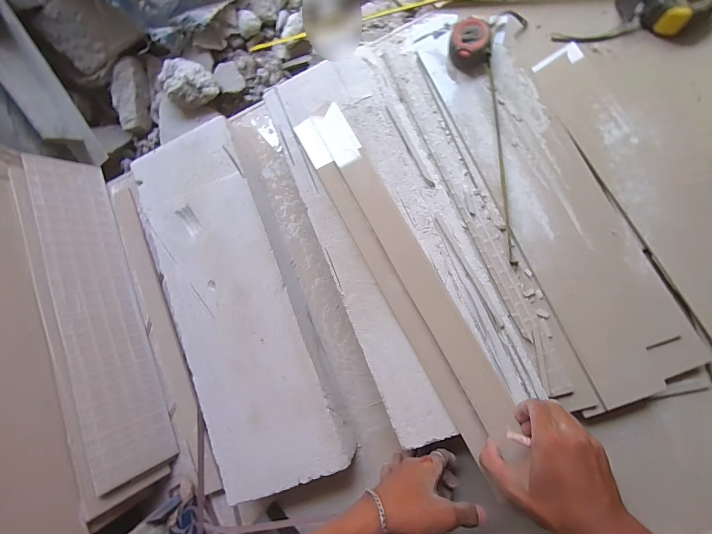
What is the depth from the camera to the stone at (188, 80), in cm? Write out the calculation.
Edge pixels: (157, 85), (219, 85)
True size across the line of sight ≈ 13.5 cm
Apparent size = 219 − 157 = 62 px
Focal length ≈ 320 px
Depth = focal length × true size / apparent size = 320 × 13.5 / 62 = 69.7 cm
